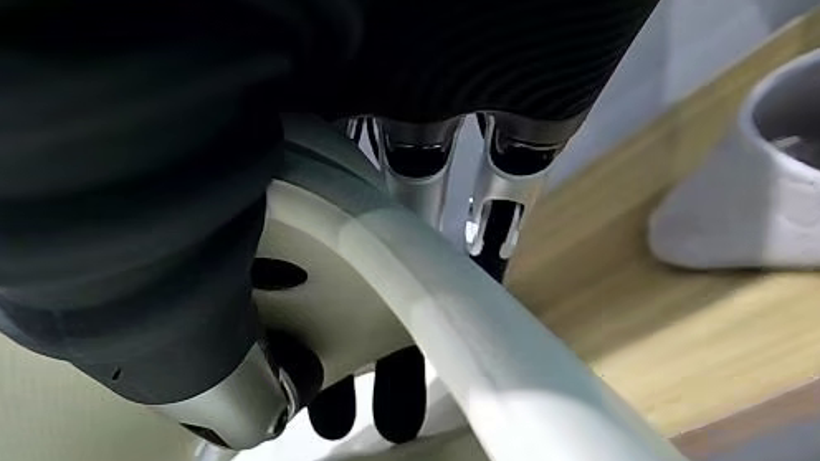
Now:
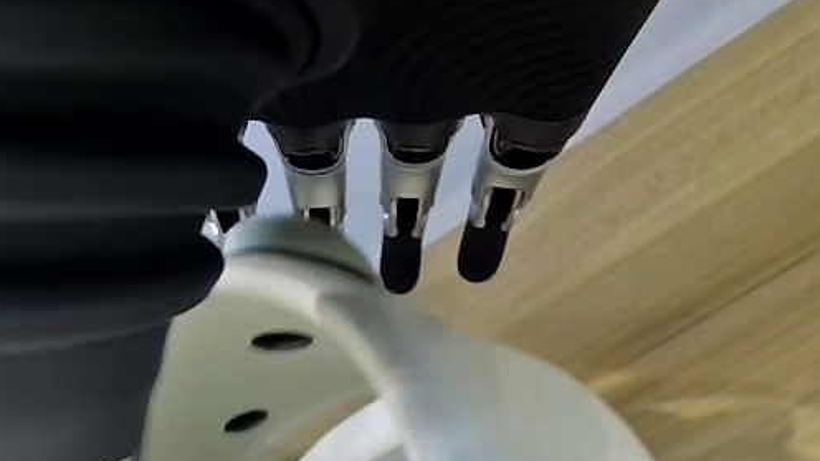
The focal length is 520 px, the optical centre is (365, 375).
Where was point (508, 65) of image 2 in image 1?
on the gripper
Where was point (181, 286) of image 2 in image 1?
on the gripper
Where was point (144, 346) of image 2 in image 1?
on the gripper
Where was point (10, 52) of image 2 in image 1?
on the gripper
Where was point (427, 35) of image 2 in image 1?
on the gripper
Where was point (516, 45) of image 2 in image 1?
on the gripper
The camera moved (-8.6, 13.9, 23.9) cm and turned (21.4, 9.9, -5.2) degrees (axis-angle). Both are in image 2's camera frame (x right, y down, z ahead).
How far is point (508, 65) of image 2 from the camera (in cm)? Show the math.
Same point in image 1: it moves with the camera, so can't triangulate
Estimated depth: about 7.4 cm
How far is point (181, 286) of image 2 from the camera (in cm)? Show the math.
Same point in image 1: it moves with the camera, so can't triangulate
Estimated depth: about 6.1 cm
